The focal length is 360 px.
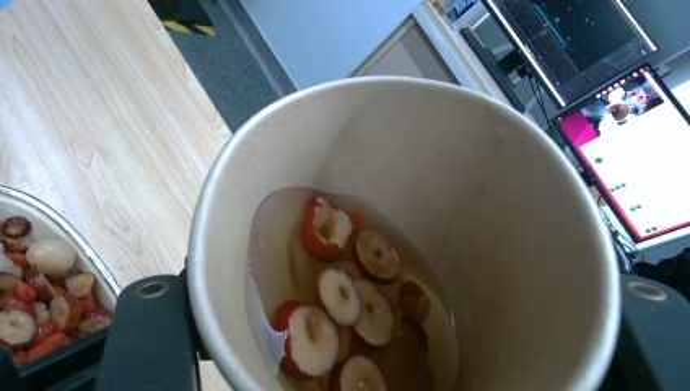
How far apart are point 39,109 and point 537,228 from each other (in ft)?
1.414

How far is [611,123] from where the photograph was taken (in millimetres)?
1394

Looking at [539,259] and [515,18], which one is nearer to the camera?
[539,259]

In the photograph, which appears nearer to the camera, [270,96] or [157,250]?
[157,250]

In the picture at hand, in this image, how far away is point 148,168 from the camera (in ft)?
1.254

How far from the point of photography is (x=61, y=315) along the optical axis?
0.170 metres

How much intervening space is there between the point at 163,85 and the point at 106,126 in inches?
4.16

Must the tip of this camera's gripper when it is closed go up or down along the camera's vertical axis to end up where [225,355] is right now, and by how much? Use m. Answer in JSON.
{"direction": "down", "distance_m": 0.019}

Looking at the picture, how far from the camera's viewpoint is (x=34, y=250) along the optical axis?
0.580 ft

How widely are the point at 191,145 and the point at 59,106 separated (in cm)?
13.1

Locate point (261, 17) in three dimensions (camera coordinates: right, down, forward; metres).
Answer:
(-0.388, -0.832, 1.647)

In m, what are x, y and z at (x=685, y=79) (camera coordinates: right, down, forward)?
(1.491, -0.506, 1.537)

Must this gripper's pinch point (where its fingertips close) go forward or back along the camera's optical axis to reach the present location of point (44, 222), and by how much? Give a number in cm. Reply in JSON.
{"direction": "forward", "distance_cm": 7.7}

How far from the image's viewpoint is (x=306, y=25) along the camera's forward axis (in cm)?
153.5

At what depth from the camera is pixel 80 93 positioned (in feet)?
1.218

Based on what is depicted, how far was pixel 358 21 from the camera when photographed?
4.622ft

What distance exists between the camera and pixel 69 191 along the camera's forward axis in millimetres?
319

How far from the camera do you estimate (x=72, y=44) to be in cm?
39.2

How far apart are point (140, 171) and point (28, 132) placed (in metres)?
0.095

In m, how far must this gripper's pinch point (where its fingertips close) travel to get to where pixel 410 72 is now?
1.365

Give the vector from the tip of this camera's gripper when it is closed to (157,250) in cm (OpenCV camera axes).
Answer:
(-19.3, 4.7, 23.4)

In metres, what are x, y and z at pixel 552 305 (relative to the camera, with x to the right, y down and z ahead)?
(0.044, 0.024, 0.075)

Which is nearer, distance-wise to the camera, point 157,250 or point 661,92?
point 157,250

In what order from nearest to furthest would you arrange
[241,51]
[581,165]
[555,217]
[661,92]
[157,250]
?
[555,217], [157,250], [661,92], [581,165], [241,51]

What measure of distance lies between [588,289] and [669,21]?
2.160m

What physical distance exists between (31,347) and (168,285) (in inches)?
5.84

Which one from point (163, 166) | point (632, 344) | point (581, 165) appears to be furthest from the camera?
point (581, 165)
